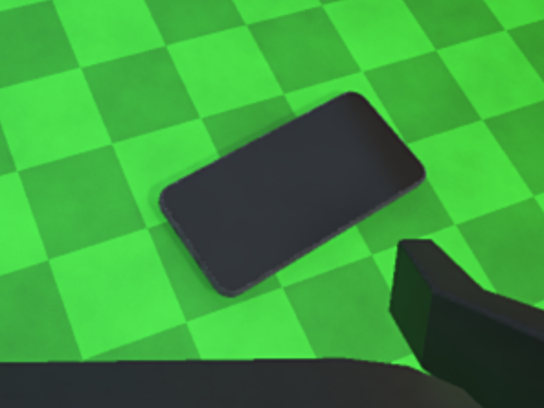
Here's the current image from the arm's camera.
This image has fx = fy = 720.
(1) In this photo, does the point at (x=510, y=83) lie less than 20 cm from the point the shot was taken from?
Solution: No
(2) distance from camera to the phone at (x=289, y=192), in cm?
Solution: Approx. 41.7 cm
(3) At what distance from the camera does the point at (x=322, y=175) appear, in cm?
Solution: Approx. 42.7 cm
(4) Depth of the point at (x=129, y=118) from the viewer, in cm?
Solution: Approx. 42.3 cm
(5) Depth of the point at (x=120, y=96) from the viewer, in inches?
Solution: Approx. 16.8 in
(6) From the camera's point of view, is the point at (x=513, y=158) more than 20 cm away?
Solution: Yes
